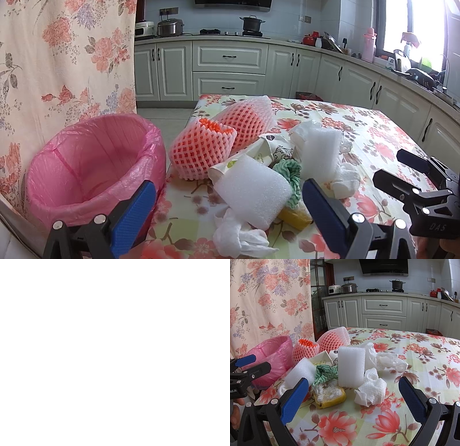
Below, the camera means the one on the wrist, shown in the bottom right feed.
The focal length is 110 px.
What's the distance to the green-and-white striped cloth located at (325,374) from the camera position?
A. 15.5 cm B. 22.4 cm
B
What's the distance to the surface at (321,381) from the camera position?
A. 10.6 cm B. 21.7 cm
B
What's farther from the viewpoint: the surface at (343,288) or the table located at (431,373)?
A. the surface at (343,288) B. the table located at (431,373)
A
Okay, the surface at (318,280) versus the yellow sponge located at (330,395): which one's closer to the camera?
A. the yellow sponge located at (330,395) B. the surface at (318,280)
A
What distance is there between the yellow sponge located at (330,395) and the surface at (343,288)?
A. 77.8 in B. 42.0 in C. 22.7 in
A
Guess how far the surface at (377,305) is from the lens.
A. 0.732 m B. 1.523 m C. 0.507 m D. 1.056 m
B
